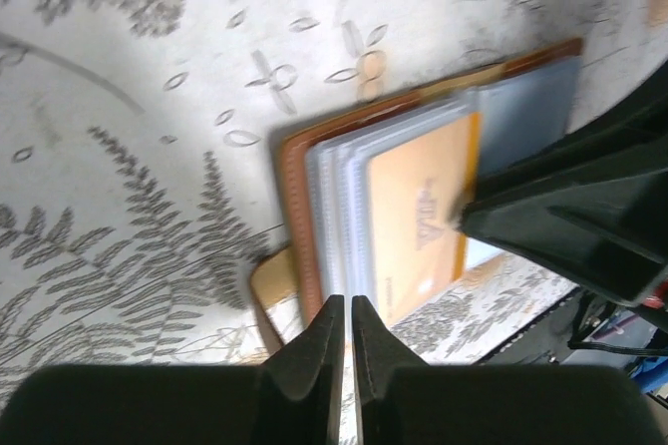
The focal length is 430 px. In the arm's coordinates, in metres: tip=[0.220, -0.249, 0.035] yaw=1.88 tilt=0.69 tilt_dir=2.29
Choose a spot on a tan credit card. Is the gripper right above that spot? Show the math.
Tan credit card: pixel (423, 174)
Going straight down, the gripper lands at: (329, 279)
Gap right in the picture: about 0.041 m
Gap up in the picture: about 0.032 m
Picture right, in the arm's axes = (cos(yaw), sin(yaw)) = (cos(1.88), sin(1.88)) = (-0.304, 0.953)
Picture up, in the arm's axes = (-sin(yaw), cos(yaw)) = (-0.953, -0.304)
Move = gap right * picture right + gap up * picture up = 0.041 * (-0.304, 0.953) + 0.032 * (-0.953, -0.304) = (-0.043, 0.029) m
Target = tip + move = (0.220, -0.249) + (-0.043, 0.029) = (0.177, -0.220) m
Distance to move = sqrt((-0.043)^2 + 0.029^2) = 0.052 m
Lined up (within 0.02 m)? 0.052 >= 0.02, so no
